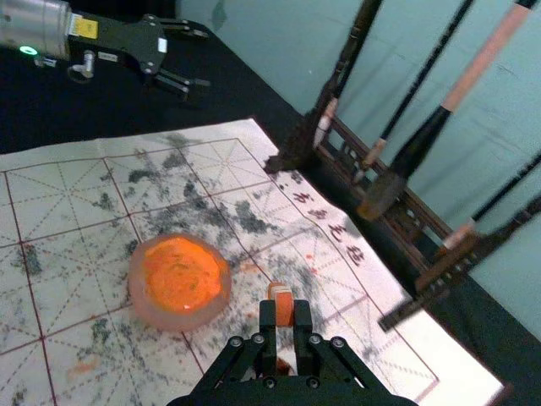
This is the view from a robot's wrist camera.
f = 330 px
Input: Pick the farther one: the spot seen at column 284, row 306 or point column 151, row 47. Tell me briefly.
Output: The farther one is point column 151, row 47.
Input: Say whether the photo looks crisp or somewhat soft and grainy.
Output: Somewhat soft and grainy
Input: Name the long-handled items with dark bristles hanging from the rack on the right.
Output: Calligraphy brushes
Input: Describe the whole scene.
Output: A gripper at the bottom of the view holds a small orange and white object above a white sheet printed with a red grid and marked with dark smudges. A round dish of bright orange paint sits on the sheet, and brushes hang from a dark rack on the right. Another robotic gripper is visible at the upper left, over a black surface near a pale blue-green wall.
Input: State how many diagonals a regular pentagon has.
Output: A regular pentagon has five diagonals.
Input: Based on this photo, what's the distance between the spot seen at column 284, row 306 and point column 379, row 239? Tell me briefly.
Output: ~12.0 inches
